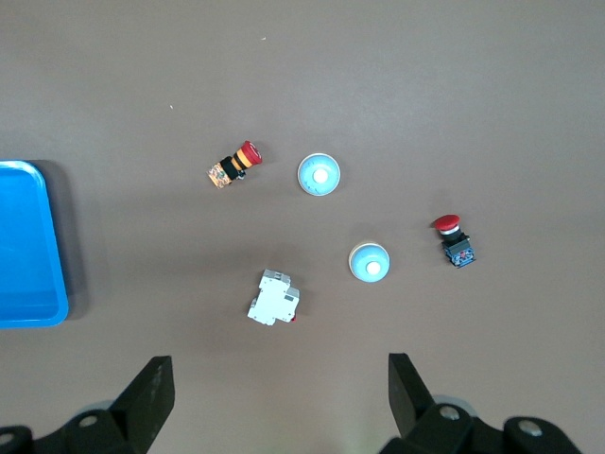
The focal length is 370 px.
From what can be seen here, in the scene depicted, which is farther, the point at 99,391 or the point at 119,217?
the point at 99,391

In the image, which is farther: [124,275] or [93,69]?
[124,275]

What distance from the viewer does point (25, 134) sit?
0.55 metres

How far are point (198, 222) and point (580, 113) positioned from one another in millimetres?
599

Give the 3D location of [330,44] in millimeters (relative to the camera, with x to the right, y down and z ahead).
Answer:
(36, -260, 516)

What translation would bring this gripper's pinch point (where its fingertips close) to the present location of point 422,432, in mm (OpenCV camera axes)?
(42, -6, -68)

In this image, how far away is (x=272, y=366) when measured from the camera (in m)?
0.63

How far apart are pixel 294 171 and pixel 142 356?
16.21 inches

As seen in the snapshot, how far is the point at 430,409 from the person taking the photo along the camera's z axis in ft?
0.36

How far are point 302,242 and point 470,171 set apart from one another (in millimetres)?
280

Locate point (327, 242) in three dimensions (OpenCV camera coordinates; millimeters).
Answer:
(36, 22, 581)

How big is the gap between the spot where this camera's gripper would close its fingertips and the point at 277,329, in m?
0.47

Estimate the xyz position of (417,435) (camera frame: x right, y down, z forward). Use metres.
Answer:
(0.029, 0.053, 0.093)

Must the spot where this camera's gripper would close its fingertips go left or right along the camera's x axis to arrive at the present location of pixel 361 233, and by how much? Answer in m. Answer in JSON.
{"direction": "right", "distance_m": 0.100}

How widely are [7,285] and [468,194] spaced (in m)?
0.76

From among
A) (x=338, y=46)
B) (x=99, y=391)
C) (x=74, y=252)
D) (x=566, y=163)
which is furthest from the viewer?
(x=99, y=391)

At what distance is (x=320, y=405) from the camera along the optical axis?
0.65 m

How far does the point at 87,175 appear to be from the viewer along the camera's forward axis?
559 mm

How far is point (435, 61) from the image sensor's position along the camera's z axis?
52.1cm

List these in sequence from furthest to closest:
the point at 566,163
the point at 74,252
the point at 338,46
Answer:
the point at 74,252 → the point at 566,163 → the point at 338,46

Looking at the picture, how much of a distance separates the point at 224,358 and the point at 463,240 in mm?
437

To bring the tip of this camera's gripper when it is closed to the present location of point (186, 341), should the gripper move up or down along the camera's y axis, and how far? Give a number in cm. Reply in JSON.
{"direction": "down", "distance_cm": 13.4}

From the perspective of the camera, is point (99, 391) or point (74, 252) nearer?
point (74, 252)

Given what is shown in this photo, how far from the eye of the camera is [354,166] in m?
0.56

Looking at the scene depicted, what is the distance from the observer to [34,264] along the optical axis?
0.59 m

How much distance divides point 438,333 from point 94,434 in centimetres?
60.1

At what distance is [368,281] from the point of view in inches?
23.41
